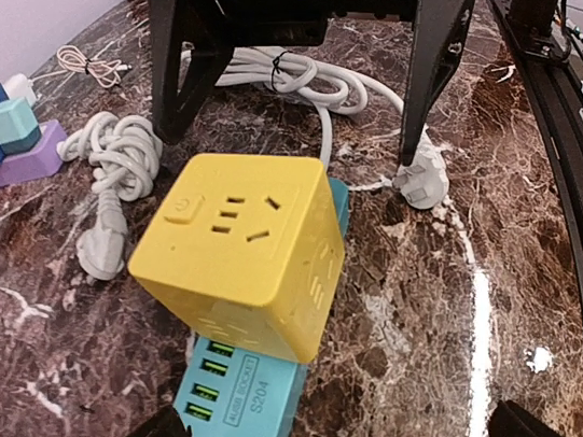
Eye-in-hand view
[request] Looking at the image, are the gripper's fingertips to the left or to the right of the white plug at (99, 244)?
[reply] right
[request] right or left: gripper position relative to the purple power strip at (35, 164) in the photo?
[reply] right
[request] With the camera as the reference point, is the teal socket block at (18, 134) farther or closer than the blue extension socket at (238, 395)?
[reply] farther
[request] Are my jaws positioned on the left of the teal socket block at (18, 134)?
[reply] no
[request] Would a person carrying the white plug at (99, 244) over to the blue extension socket at (238, 395) have to move it toward the right or the left side of the photo?
[reply] right
[request] Looking at the picture, is the purple power strip at (35, 164) down or up from the blue extension socket at (238, 395)? Just say which.
[reply] up
[request] With respect to the blue extension socket at (238, 395), where is the purple power strip at (35, 164) in depth from the camera: farther or closer?
[reply] farther
